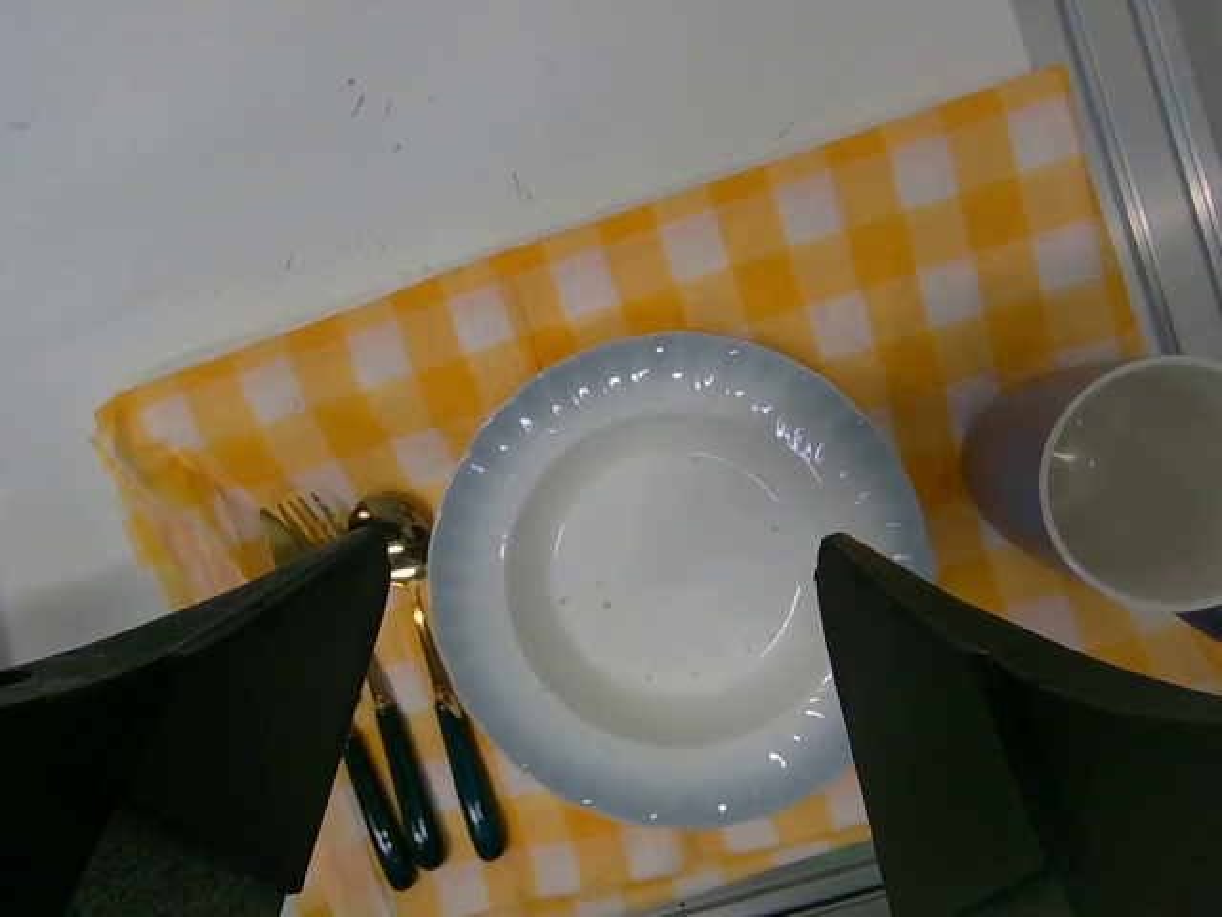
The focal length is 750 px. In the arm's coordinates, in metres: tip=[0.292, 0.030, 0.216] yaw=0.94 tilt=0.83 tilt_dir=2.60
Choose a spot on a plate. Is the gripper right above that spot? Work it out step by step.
Plate: at (638, 514)
Spot straight below the gripper: (660, 478)
Gap right in the picture ≈ -0.010 m
Gap up in the picture ≈ -0.016 m
Picture right, in the arm's axes = (cos(yaw), sin(yaw)) = (cos(0.94), sin(0.94)) = (0.590, 0.808)
Picture up, in the arm's axes = (-sin(yaw), cos(yaw)) = (-0.808, 0.590)
Move = gap right × picture right + gap up × picture up = -0.010 × (0.590, 0.808) + (-0.016) × (-0.808, 0.590) = (0.007, -0.018) m
Target = tip + move = (0.292, 0.030) + (0.007, -0.018) = (0.299, 0.012) m
Distance to move = √(0.007² + (-0.018)²) = 0.019 m
Lined up (within 0.02 m)? 0.019 < 0.02, so yes
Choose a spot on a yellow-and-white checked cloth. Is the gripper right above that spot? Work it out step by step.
Yellow-and-white checked cloth: at (927, 258)
Spot straight below the gripper: (660, 478)
Gap right in the picture ≈ 0.114 m
Gap up in the picture ≈ 0.095 m
Picture right, in the arm's axes = (cos(yaw), sin(yaw)) = (cos(0.94), sin(0.94)) = (0.590, 0.808)
Picture up, in the arm's axes = (-sin(yaw), cos(yaw)) = (-0.808, 0.590)
Move = gap right × picture right + gap up × picture up = 0.114 × (0.590, 0.808) + 0.095 × (-0.808, 0.590) = (-0.010, 0.148) m
Target = tip + move = (0.292, 0.030) + (-0.010, 0.148) = (0.282, 0.178) m
Distance to move = √((-0.010)² + 0.148²) = 0.148 m
Lined up (within 0.02 m)? 0.148 ≥ 0.02, so no
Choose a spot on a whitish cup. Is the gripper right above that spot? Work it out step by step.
Whitish cup: at (1093, 463)
Spot straight below the gripper: (660, 478)
Gap right in the picture ≈ 0.187 m
Gap up in the picture ≈ 0.007 m
Picture right, in the arm's axes = (cos(yaw), sin(yaw)) = (cos(0.94), sin(0.94)) = (0.590, 0.808)
Picture up, in the arm's axes = (-sin(yaw), cos(yaw)) = (-0.808, 0.590)
Move = gap right × picture right + gap up × picture up = 0.187 × (0.590, 0.808) + 0.007 × (-0.808, 0.590) = (0.105, 0.155) m
Target = tip + move = (0.292, 0.030) + (0.105, 0.155) = (0.397, 0.185) m
Distance to move = √(0.105² + 0.155²) = 0.187 m
Lined up (within 0.02 m)? 0.187 ≥ 0.02, so no
